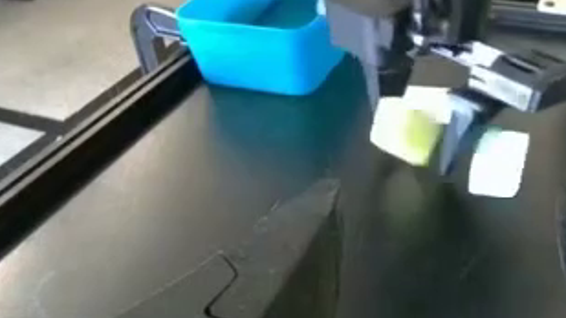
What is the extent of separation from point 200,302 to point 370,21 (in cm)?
24.4

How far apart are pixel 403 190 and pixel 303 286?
0.322 m

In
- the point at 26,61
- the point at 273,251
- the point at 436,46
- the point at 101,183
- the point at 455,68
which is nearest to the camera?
the point at 273,251

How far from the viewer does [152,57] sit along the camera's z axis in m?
0.620

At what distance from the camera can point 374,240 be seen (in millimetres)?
360

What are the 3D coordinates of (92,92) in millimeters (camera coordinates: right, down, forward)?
(-708, -263, 2435)

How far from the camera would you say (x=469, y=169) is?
0.389 m

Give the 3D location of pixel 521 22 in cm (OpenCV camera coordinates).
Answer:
(22.7, -13.0, 53.0)

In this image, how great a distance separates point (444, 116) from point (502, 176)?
0.199 ft

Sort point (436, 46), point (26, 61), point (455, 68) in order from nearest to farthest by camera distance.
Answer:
point (436, 46), point (455, 68), point (26, 61)

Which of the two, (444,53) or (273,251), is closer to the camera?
(273,251)

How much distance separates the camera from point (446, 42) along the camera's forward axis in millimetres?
323

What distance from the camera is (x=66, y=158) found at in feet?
1.507

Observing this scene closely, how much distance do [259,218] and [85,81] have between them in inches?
89.50

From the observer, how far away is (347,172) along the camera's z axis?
41.5 cm

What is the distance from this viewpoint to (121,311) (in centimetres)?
35.8

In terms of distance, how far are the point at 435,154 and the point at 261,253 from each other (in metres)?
0.332

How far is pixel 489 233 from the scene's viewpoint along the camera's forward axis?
345mm

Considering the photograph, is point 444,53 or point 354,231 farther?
point 354,231

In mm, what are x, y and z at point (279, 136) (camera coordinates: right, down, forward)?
(-1, -18, 463)

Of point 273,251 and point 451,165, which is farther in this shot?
point 451,165

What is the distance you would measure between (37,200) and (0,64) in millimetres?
2557

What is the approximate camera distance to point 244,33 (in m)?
0.476
